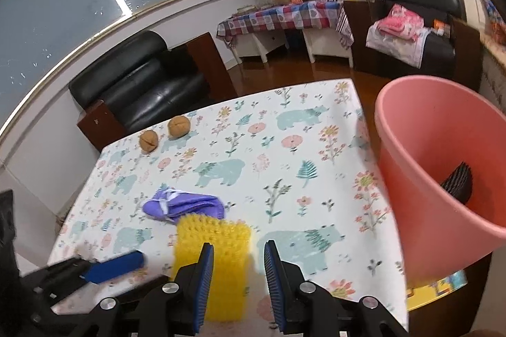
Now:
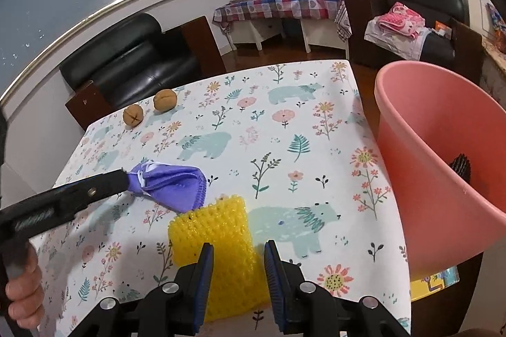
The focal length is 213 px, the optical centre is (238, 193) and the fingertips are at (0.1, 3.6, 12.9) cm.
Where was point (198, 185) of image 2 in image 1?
[217, 213]
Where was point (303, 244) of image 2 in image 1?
[312, 263]
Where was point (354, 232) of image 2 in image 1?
[356, 251]
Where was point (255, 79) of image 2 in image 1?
[264, 104]
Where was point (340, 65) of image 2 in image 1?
[343, 86]
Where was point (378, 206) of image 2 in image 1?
[377, 226]
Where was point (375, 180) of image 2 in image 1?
[375, 203]
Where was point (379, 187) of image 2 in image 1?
[378, 209]
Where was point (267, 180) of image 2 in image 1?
[279, 205]
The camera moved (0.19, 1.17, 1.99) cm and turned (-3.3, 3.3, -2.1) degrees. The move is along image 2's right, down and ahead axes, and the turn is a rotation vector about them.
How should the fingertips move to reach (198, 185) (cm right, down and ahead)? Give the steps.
In image 1: (217, 213)
Lens distortion: small
Without the rotation = (217, 213) rotated by (3.3, -3.3, 2.1) degrees = (204, 200)
Parallax in y = 200 - 185 = 15 px
Pixels from centre = 200 - 193 = 7 px
Depth = (focal length * move down - pixels from centre * move ahead) / parallax = (213 * 1.17 - 7 * 1.99) / 15 = (249.21 - 13.93) / 15 = 235.28 / 15 = 15.7 cm
Right of the camera = (x - centre x) * depth / focal length = (198 - 238) * 15.7 / 213 = -2.9 cm
Down from the camera = (y - centre y) * depth / focal length = (185 - 193) * 15.7 / 213 = -0.6 cm
From the fingertips = (right, down, depth) - fingertips = (-2.9, -0.6, 15.7) - (0.1, 3.6, 12.9) = (-3.0, -4.2, 2.8) cm
Would closing now pinch that exact spot? no
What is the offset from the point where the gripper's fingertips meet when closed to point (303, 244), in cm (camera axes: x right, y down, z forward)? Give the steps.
In image 1: (312, 263)
Lens distortion: small
Without the rotation = (312, 263) rotated by (3.3, -3.3, 2.1) degrees = (295, 251)
Parallax in x = 295 - 303 = -8 px, too small to triangulate
Depth by eye: about 12.5 cm
Right of the camera: about 4.0 cm
Down from the camera: about 3.2 cm
From the fingertips = (right, down, depth) - fingertips = (4.0, 3.2, 12.5) - (0.1, 3.6, 12.9) = (3.9, -0.4, -0.4) cm
Would closing now pinch that exact spot? maybe
